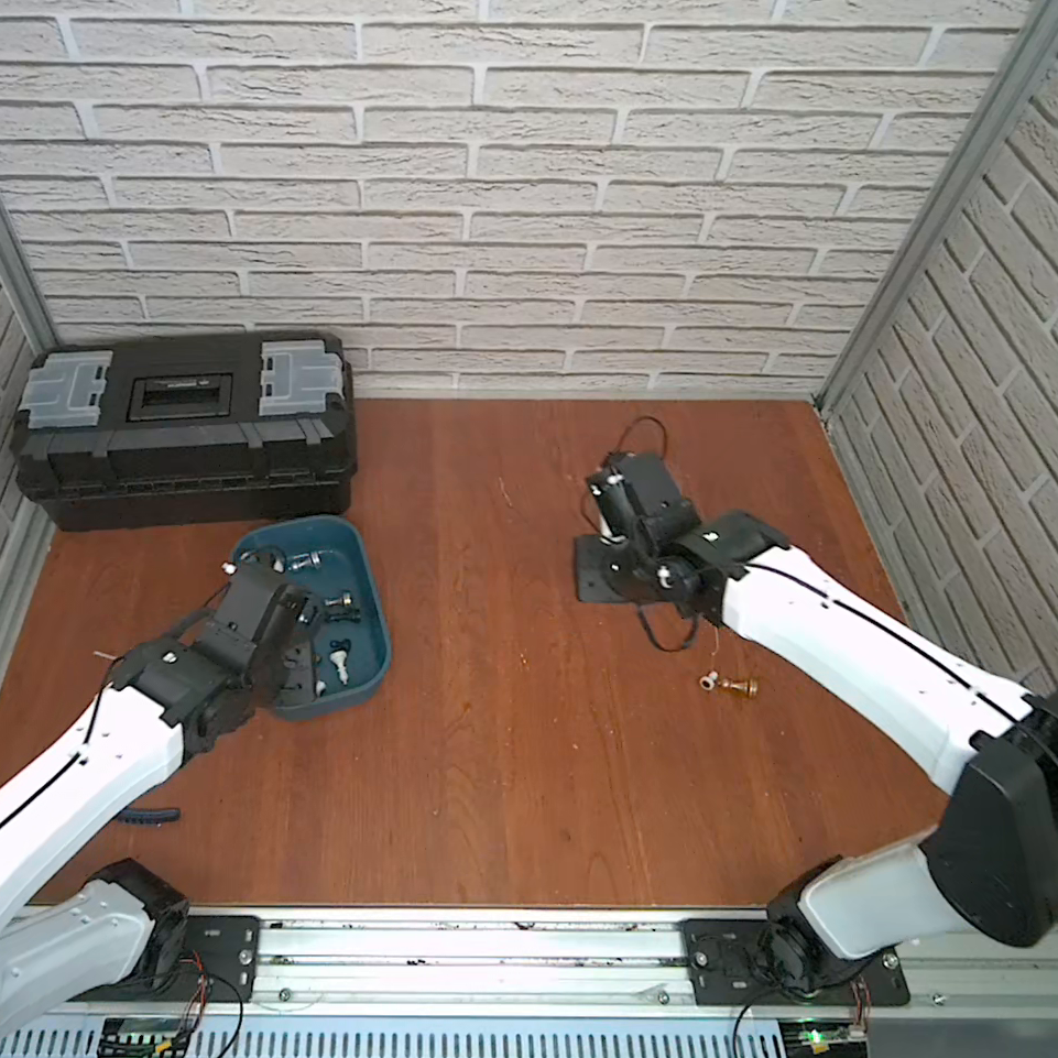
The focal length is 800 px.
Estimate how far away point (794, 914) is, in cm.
66.1
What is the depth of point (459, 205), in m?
1.024
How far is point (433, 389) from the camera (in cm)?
126.1
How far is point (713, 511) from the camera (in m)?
1.097
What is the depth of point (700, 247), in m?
1.073
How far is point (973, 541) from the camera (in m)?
0.953
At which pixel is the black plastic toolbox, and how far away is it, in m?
(172, 428), 0.948 m
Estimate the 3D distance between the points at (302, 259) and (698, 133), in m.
0.523
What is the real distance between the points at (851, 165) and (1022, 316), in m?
0.263
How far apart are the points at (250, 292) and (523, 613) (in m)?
0.585
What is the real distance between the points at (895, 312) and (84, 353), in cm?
109.0
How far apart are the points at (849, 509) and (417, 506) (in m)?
0.603
